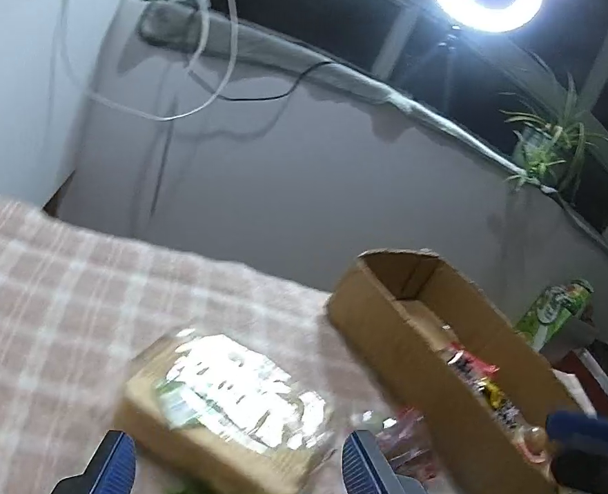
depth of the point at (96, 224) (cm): 72.6
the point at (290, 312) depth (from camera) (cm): 34.7
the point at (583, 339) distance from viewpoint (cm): 94.3
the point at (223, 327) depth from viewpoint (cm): 29.2
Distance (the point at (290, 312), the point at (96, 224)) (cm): 54.1
